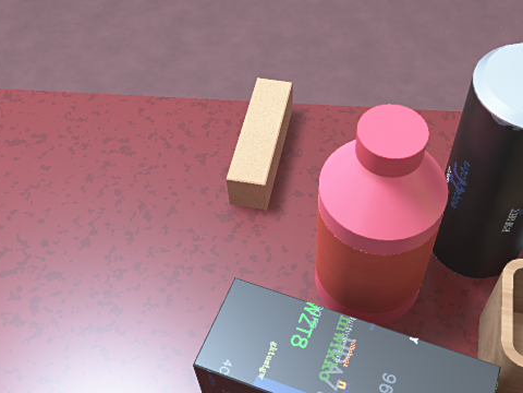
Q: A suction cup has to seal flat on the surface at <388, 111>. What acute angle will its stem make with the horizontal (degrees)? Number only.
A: 90
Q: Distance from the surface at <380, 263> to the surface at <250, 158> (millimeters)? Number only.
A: 123
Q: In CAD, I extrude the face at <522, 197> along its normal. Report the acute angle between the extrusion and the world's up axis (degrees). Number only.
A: 90
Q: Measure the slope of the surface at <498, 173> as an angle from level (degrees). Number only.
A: 90
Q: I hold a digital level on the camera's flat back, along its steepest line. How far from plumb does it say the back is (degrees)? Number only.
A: 54
